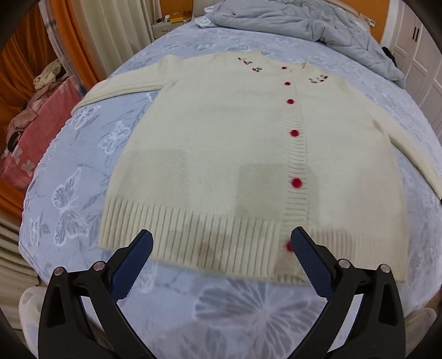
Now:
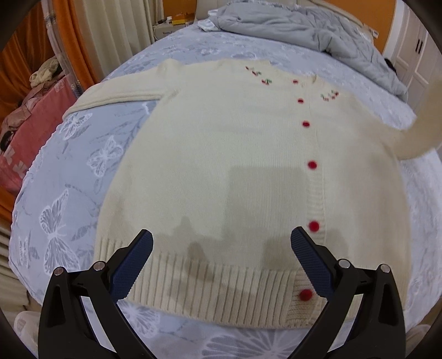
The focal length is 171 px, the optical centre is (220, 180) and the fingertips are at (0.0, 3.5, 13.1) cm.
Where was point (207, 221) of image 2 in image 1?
[202, 183]
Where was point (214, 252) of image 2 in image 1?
[206, 206]
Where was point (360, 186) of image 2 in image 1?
[346, 155]
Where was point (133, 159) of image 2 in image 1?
[139, 136]
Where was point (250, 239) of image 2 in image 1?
[237, 193]
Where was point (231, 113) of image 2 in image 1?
[223, 96]
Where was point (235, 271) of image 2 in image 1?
[224, 220]
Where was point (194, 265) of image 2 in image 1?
[187, 217]
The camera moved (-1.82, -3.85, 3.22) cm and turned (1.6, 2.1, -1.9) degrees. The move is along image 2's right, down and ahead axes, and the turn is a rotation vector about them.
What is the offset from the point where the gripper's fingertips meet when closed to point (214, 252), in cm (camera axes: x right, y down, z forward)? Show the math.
Same point in image 1: (206, 206)
Lens distortion: too large to triangulate
Depth ≈ 15.3 cm
Right of the camera ≈ -0.6 cm
Down from the camera ≈ 6.9 cm
From the fingertips = (right, down, depth) − fingertips = (-0.6, 6.9, 15.3) − (0.0, 3.5, 13.1) = (-0.6, 3.4, 2.2) cm
Would closing now pinch that exact spot? no
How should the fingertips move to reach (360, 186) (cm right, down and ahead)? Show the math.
Same point in image 1: (346, 155)
Lens distortion: too large to triangulate
Depth ≈ 19.4 cm
Right of the camera ≈ 21.2 cm
Down from the camera ≈ 1.0 cm
From the fingertips = (right, down, depth) − fingertips = (21.2, 1.0, 19.4) − (0.0, 3.5, 13.1) = (21.2, -2.5, 6.3) cm
Would closing now pinch that exact spot? no
